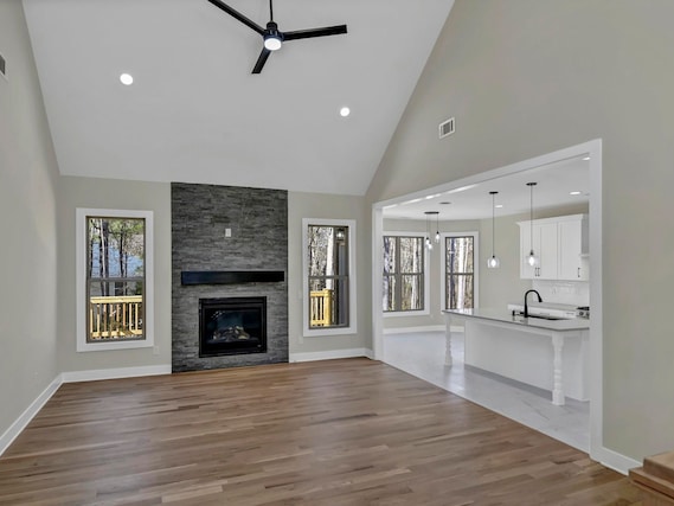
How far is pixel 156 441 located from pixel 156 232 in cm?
313

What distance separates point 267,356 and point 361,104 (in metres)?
3.83

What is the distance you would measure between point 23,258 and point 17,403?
1.29m

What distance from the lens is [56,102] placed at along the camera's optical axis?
194 inches

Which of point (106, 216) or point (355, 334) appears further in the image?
point (355, 334)

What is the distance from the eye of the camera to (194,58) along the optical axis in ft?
15.7

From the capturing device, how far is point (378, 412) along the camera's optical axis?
449 cm

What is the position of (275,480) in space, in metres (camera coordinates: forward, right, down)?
(3.07, -0.42, 1.57)

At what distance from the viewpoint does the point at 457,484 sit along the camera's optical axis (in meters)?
3.04

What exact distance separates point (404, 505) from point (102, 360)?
466 cm

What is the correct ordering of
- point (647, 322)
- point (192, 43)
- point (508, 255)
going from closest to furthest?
point (647, 322) < point (192, 43) < point (508, 255)

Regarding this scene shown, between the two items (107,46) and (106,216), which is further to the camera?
(106,216)

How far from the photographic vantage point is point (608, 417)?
3329mm

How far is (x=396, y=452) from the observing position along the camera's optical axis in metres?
3.54

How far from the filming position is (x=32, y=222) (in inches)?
174

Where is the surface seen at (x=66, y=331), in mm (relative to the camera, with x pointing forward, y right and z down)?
(5619, -3425, 991)

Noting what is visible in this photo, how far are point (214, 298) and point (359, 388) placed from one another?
8.05ft

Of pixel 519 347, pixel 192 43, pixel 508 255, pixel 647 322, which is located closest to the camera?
pixel 647 322

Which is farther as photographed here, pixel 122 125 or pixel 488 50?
pixel 122 125

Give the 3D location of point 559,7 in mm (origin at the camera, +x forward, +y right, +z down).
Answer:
(3687, 1826, -2012)

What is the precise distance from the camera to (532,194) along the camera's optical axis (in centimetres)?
670

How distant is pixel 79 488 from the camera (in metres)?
2.96

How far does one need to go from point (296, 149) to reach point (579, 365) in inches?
172
